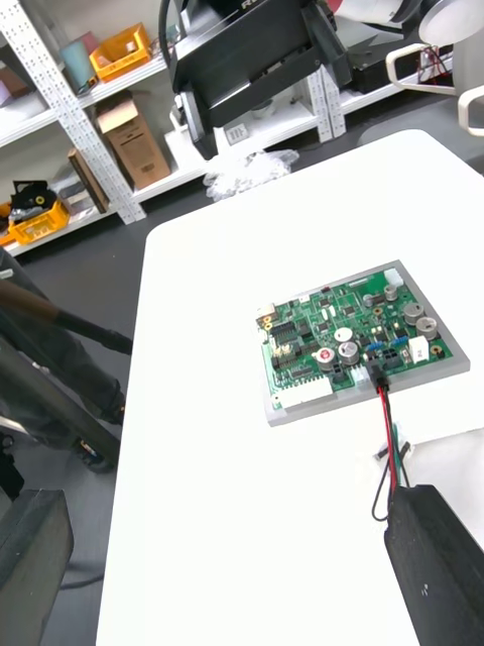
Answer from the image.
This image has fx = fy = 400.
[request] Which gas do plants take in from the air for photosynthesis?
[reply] Carbon dioxide
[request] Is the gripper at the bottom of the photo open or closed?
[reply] The gripper is open, with its two fingers wide apart.
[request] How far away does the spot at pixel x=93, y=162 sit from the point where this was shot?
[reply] Roughly 7.9 feet.
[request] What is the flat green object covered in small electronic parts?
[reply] It is a printed circuit board.
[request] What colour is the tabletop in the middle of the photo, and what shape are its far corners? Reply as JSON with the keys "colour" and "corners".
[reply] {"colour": "white", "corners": "rounded"}
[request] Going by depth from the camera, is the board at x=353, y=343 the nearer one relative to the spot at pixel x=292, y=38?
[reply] no
